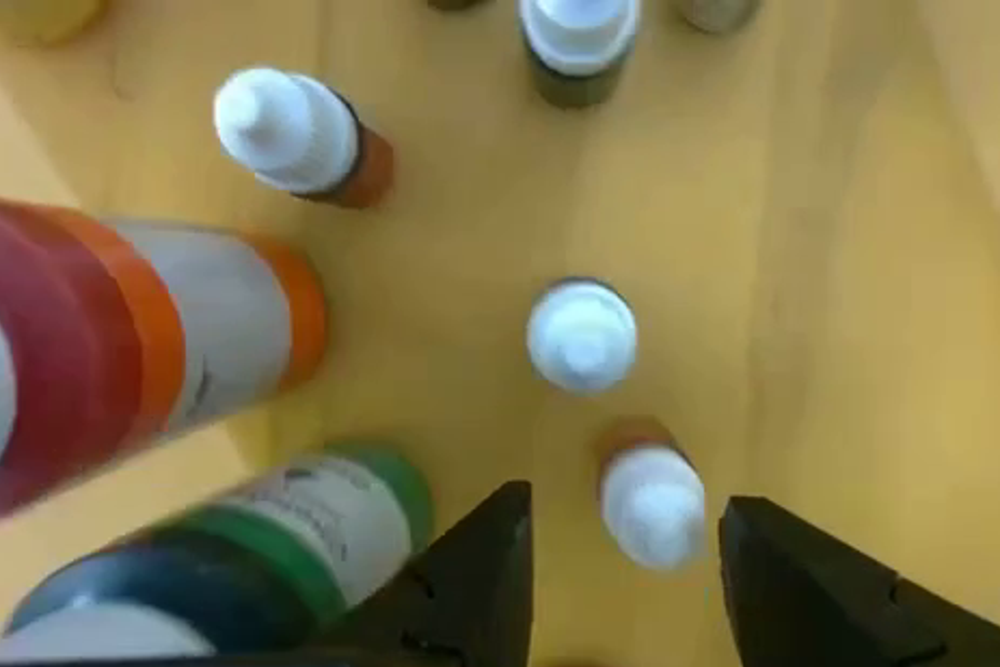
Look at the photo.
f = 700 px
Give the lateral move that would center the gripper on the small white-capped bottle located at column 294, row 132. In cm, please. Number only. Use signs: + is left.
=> 5.0
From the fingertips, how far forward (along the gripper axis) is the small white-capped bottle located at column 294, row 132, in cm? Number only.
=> 1.0
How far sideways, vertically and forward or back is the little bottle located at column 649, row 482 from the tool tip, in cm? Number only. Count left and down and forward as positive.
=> (-0.2, -0.4, 0.4)
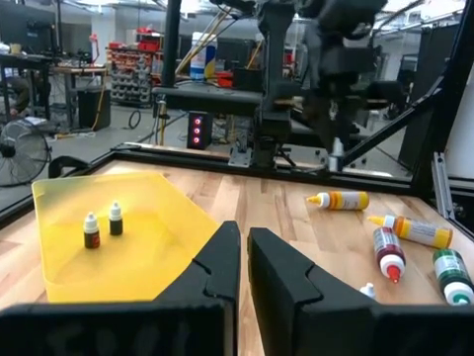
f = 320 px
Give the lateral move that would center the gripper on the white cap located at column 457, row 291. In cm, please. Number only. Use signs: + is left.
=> -28.5
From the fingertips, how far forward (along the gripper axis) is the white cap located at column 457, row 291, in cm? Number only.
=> 22.5
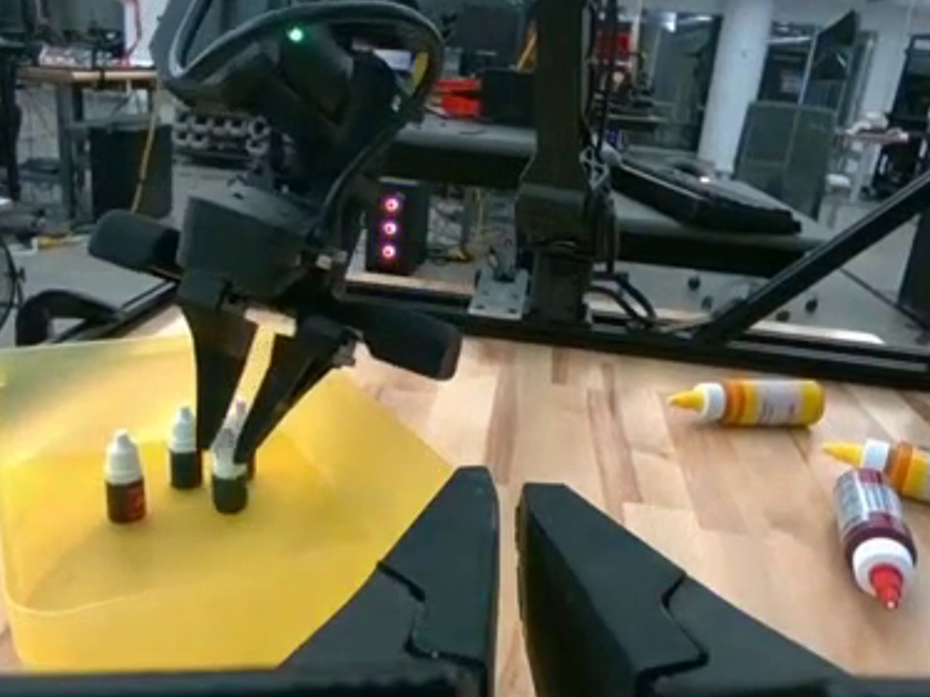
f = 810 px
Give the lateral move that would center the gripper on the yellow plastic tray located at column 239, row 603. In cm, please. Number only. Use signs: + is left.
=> 8.8
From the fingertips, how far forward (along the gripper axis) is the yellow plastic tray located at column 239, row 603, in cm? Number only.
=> 16.0
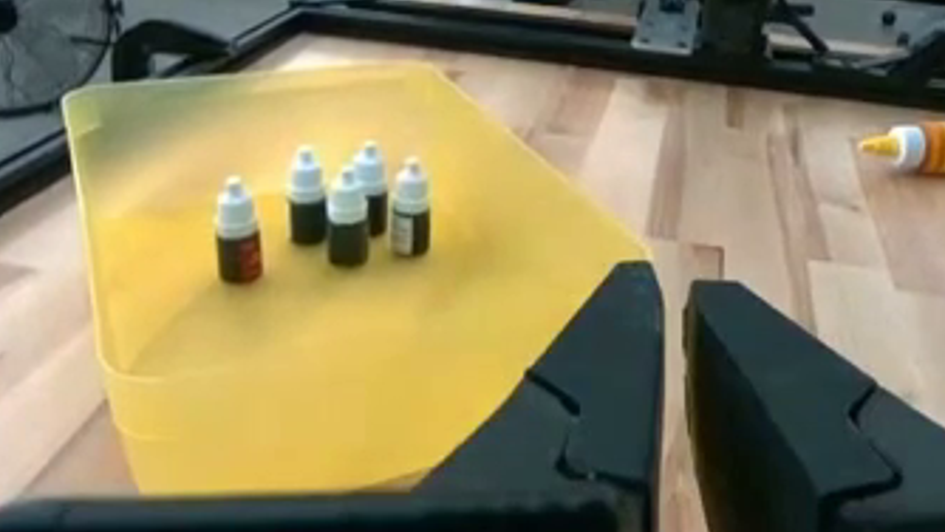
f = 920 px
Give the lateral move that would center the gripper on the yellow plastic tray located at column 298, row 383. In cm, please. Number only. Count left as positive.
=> 11.1
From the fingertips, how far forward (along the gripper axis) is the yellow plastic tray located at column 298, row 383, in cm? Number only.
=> 16.3
